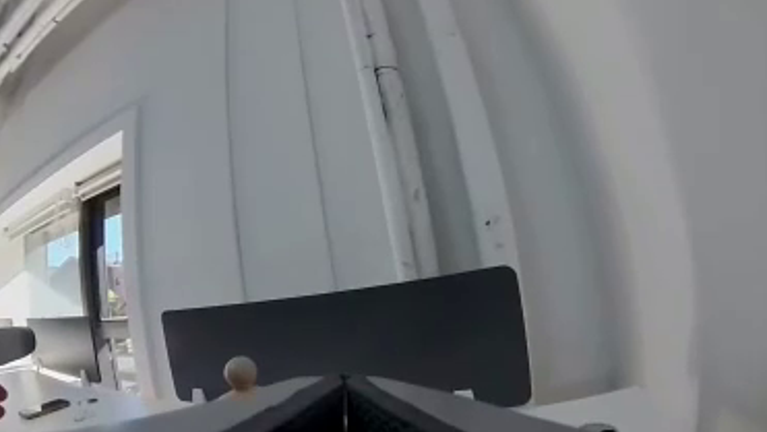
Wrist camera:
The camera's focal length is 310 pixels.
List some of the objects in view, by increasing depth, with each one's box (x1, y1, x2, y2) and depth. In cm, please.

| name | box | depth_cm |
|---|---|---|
| round wooden knob | [223, 356, 258, 395] | 20.9 |
| black desk divider panel | [161, 267, 531, 407] | 47.8 |

